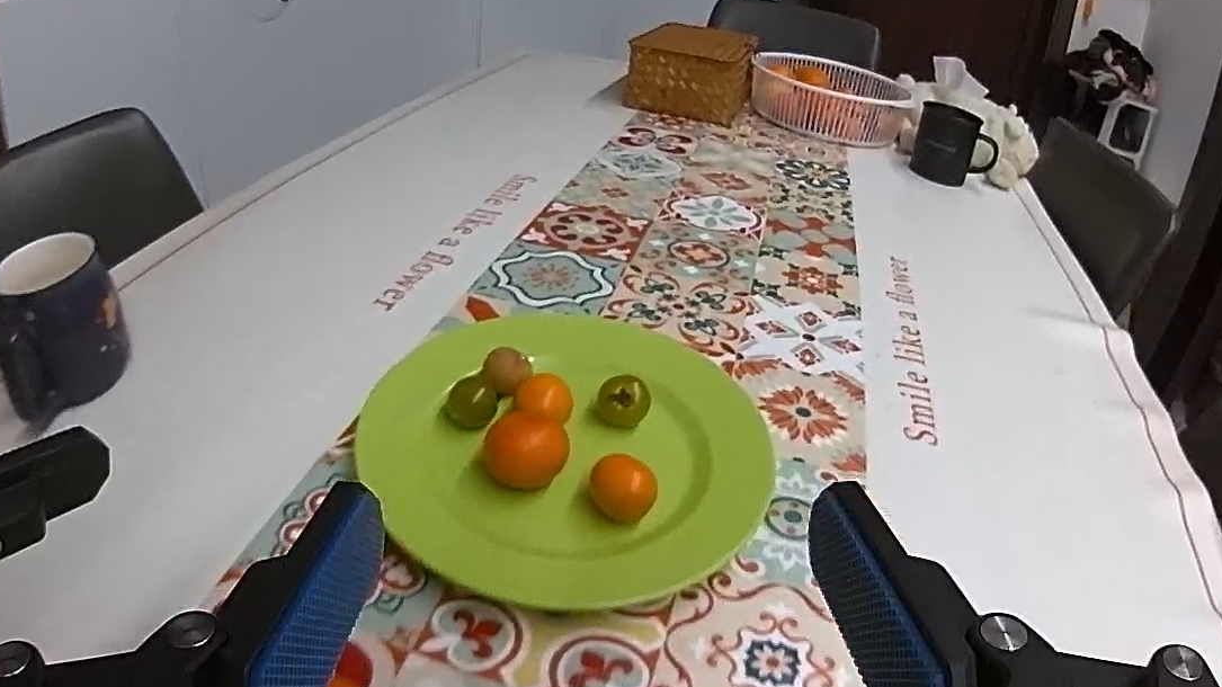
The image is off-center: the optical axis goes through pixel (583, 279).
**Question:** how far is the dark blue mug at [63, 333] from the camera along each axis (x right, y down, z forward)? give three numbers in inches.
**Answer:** (-12.4, 0.8, 12.6)

